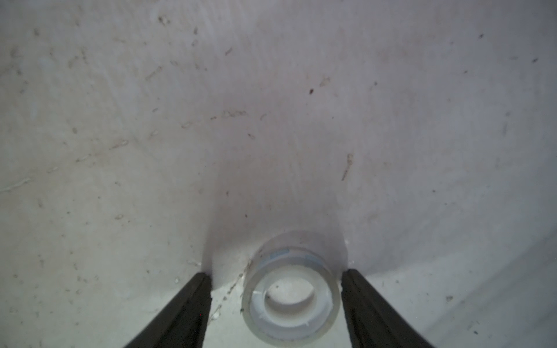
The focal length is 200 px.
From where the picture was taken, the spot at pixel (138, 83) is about 80 millimeters away.
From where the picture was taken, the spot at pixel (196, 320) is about 80 millimeters away.
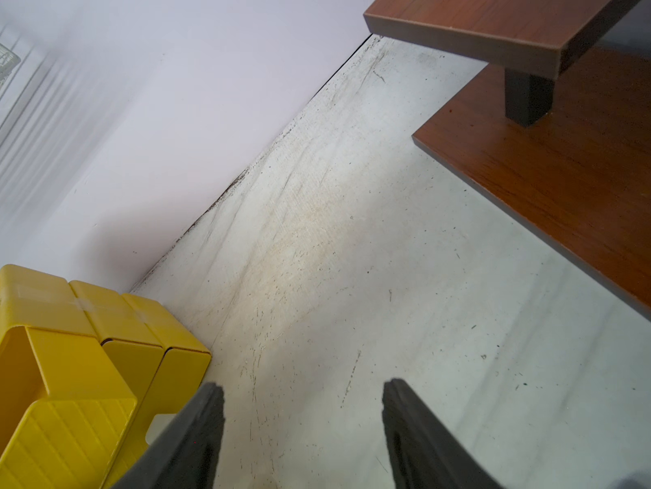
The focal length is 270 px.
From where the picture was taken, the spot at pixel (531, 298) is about 239 millimeters away.
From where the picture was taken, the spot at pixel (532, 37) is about 134 millimeters away.
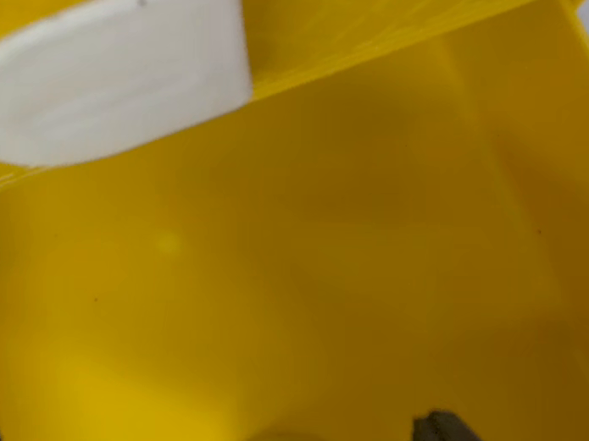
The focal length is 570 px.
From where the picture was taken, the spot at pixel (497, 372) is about 173 millimeters away.
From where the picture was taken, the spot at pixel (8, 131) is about 65 millimeters away.
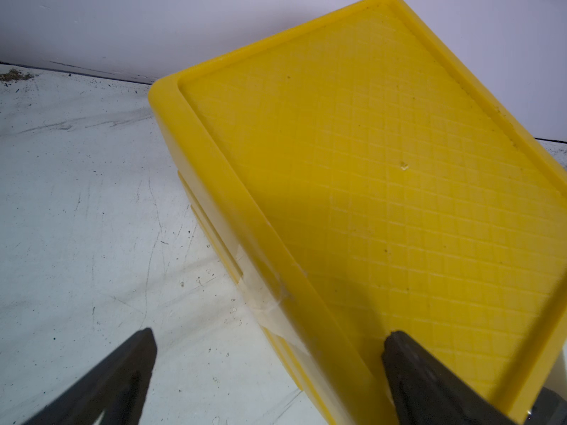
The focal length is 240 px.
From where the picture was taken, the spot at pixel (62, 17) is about 282 millimeters away.
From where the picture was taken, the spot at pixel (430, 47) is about 161 millimeters away.
